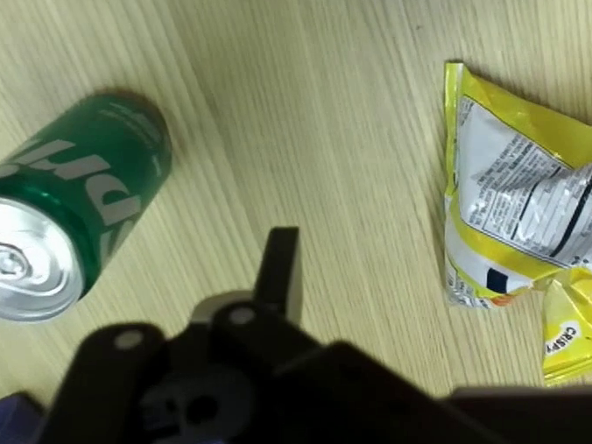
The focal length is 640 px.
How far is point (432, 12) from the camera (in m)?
0.279
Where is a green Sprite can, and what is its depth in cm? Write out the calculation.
Position in the image: (58, 192)
Endpoints: (17, 148), (107, 264)
Apparent size = √((107 - 17)² + (264 - 148)²) = 147 px
Real size ≈ 5.6 cm
Distance = focal length × real size / apparent size = 640 × 5.6 / 147 = 24.4 cm
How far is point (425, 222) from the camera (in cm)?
32.5
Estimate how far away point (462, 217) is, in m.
0.282
